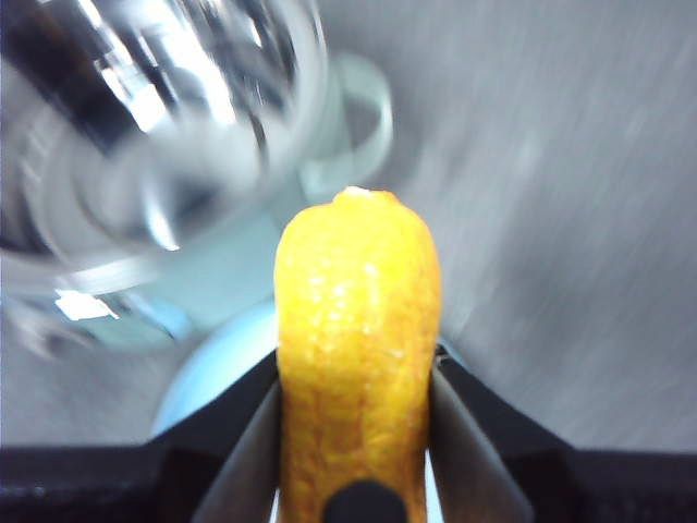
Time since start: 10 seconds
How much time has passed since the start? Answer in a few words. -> 10 seconds
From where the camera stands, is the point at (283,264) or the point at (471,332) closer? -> the point at (283,264)
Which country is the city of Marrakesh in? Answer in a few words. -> Morocco
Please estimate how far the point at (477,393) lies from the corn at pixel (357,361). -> 2.7 centimetres
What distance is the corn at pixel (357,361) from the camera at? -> 9.2 centimetres
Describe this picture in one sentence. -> A gripper holds a shiny yellow object that looks like an ear of corn, with a blurry pale green pot-like container and a light blue round item on a grey surface behind it.
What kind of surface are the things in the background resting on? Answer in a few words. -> A plain grey surface
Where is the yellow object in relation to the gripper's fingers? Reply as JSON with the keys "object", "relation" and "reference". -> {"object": "yellow object", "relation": "between", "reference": "gripper fingers"}
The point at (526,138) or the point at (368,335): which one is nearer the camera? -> the point at (368,335)
